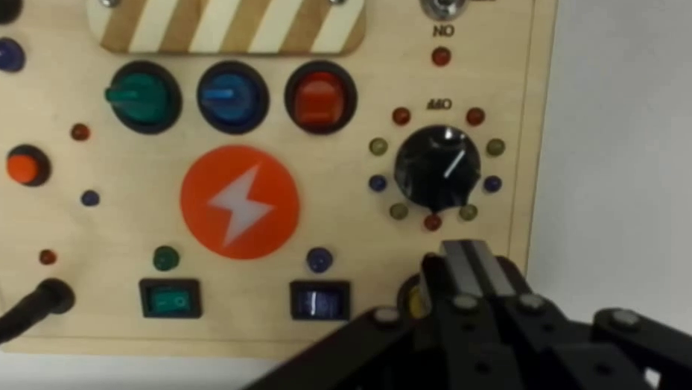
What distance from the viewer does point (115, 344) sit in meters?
0.202

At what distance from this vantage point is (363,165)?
6.88 inches

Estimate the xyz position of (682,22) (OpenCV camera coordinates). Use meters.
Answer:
(0.112, -0.057, 0.182)

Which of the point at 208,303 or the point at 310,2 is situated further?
the point at 208,303

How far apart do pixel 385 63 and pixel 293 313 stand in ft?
0.295

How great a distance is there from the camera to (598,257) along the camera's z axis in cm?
20.6

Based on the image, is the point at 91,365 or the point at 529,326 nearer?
the point at 529,326

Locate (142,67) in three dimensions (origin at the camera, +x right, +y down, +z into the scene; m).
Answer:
(-0.062, -0.039, 0.172)

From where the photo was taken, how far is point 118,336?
0.659 feet

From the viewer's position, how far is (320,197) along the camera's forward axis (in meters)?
0.179

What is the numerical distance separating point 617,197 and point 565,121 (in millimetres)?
35

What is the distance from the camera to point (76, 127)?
0.178 m

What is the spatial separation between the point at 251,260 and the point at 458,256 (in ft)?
0.237

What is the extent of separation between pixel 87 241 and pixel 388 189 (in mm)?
106

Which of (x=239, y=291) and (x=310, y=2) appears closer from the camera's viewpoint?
(x=310, y=2)

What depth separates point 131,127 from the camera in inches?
6.93

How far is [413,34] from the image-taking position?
0.534 feet

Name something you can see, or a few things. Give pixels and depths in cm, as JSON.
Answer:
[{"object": "rectangular wooden board", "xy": [343, 194], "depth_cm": 17.8}]
